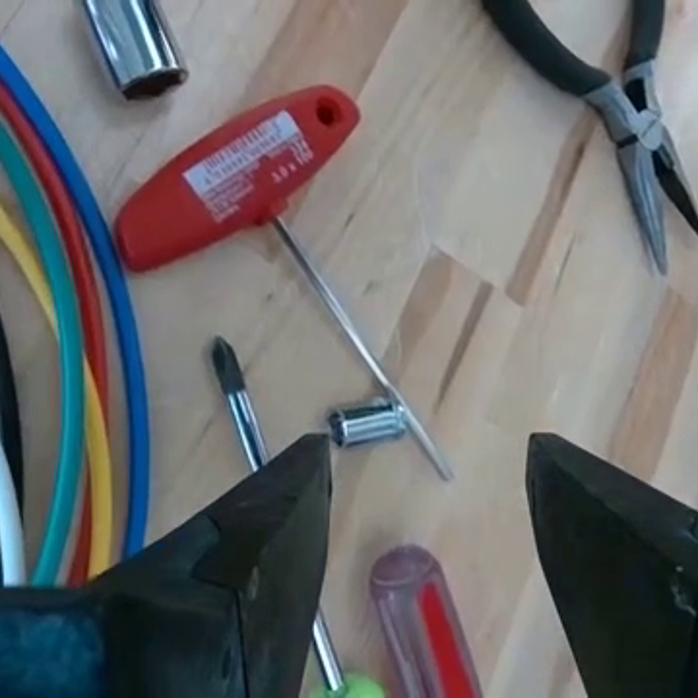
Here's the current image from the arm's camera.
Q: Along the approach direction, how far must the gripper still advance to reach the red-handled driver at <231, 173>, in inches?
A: roughly 2.8 inches
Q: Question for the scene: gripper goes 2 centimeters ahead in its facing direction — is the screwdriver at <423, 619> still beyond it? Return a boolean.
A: true
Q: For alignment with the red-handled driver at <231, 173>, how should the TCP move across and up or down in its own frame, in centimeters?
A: left 4.8 centimeters; up 4.4 centimeters
